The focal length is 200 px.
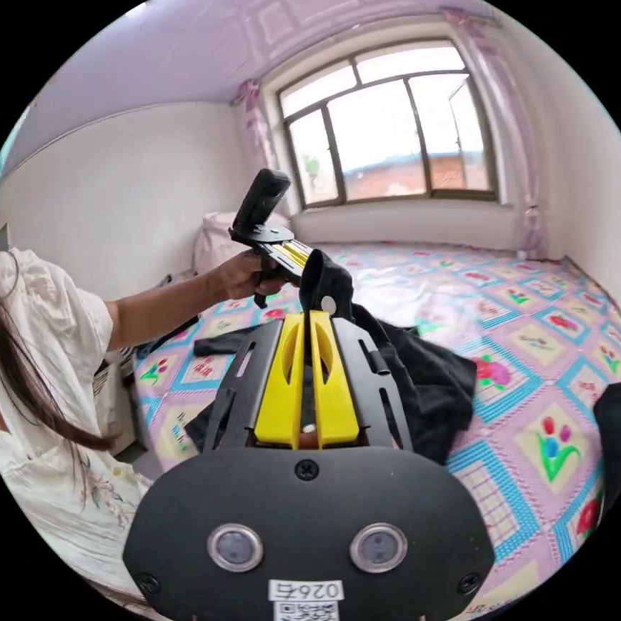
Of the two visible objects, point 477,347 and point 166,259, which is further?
point 166,259

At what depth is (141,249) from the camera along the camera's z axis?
1820 millimetres

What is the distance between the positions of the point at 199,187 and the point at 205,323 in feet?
6.82

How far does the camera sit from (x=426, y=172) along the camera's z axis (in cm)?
152.1

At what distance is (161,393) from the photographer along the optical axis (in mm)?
598

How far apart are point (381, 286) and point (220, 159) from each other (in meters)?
2.68

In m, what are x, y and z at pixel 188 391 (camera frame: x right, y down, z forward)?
(-0.426, 0.279, 0.592)

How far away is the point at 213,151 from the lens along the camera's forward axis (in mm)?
2002

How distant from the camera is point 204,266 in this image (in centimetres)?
201.1

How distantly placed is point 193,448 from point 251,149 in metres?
3.15

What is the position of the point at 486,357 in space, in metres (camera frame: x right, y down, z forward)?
(0.551, 0.142, 0.478)

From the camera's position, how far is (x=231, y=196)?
2375 millimetres

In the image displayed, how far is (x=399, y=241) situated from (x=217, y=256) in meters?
1.89

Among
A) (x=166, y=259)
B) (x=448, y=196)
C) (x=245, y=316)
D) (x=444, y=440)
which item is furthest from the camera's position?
(x=166, y=259)

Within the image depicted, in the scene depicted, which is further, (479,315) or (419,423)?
(479,315)

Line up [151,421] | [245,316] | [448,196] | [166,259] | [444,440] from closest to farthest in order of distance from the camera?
[444,440] < [151,421] < [245,316] < [448,196] < [166,259]

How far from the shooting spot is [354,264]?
1.45m

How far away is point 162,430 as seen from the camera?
44.9cm

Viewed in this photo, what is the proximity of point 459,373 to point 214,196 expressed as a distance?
2939mm

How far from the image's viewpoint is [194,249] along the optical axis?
88.70 inches

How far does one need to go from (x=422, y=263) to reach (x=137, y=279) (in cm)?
289.1

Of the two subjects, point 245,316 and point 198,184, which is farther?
point 198,184

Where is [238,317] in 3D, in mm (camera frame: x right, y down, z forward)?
(-385, 36, 1035)
